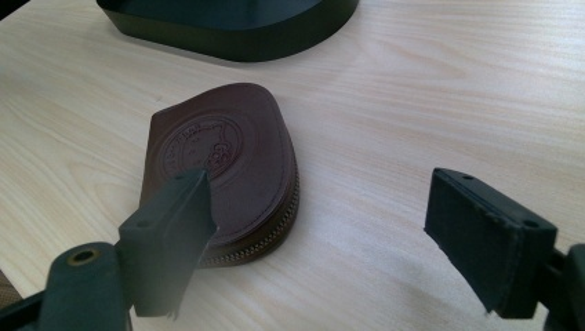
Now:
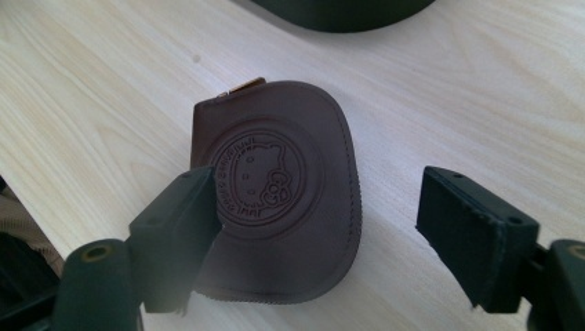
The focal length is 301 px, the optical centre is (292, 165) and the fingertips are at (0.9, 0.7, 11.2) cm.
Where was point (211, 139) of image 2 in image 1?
[163, 135]
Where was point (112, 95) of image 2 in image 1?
[84, 137]
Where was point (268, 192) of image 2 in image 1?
[211, 159]
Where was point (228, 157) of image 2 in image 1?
[177, 142]
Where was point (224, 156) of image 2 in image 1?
[173, 142]
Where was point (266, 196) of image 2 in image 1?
[210, 162]
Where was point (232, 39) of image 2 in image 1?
[188, 80]
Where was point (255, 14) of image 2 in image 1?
[207, 61]
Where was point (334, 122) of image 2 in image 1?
[265, 101]
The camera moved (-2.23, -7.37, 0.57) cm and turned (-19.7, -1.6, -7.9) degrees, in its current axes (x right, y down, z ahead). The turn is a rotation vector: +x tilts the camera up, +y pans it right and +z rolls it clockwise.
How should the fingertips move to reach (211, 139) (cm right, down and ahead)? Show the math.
Same point in image 1: (163, 135)
Lens distortion: small
Without the rotation = (163, 135) rotated by (19.7, 1.6, 7.9) degrees = (173, 4)
Disparity in y = 4 - 139 = -135 px
Pixels from centre = 4 - 165 = -161 px
Depth = (focal length · move down - pixels from centre · move ahead) / disparity = (301 · (-7.37) - (-161) · 0.57) / (-135) = (-2218.37 - (-91.77)) / (-135) = -2126.6 / (-135) = 15.8 cm
Right of the camera = (x - centre x) · depth / focal length = (211 - 292) · 15.8 / 301 = -4.3 cm
Down from the camera = (y - centre y) · depth / focal length = (139 - 165) · 15.8 / 301 = -1.4 cm
Offset = (right, down, depth) - fingertips = (-4.3, -1.4, 15.8) - (0.9, 0.7, 11.2) = (-5.2, -2.1, 4.6) cm
Between the fingers? no
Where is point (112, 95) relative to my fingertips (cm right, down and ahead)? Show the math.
Same point in image 1: (84, 137)
Lens distortion: small
Without the rotation = (84, 137) rotated by (19.7, 1.6, 7.9) degrees = (87, -6)
Disparity in y = -6 - 95 = -101 px
Pixels from centre = -6 - 165 = -171 px
Depth = (focal length · move down - pixels from centre · move ahead) / disparity = (301 · (-7.37) - (-171) · 0.57) / (-101) = (-2218.37 - (-97.47)) / (-101) = -2120.9 / (-101) = 21.0 cm
Right of the camera = (x - centre x) · depth / focal length = (112 - 292) · 21.0 / 301 = -12.6 cm
Down from the camera = (y - centre y) · depth / focal length = (95 - 165) · 21.0 / 301 = -4.9 cm
Offset = (right, down, depth) - fingertips = (-12.6, -4.9, 21.0) - (0.9, 0.7, 11.2) = (-13.5, -5.6, 9.8) cm
Between the fingers? no
